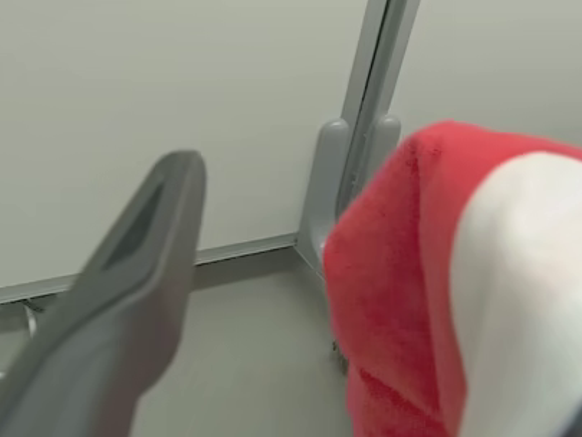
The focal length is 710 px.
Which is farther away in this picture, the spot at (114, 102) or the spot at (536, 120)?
spot at (536, 120)

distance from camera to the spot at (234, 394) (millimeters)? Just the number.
783

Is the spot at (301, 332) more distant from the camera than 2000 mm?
nope

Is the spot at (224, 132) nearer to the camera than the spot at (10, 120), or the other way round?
spot at (10, 120)

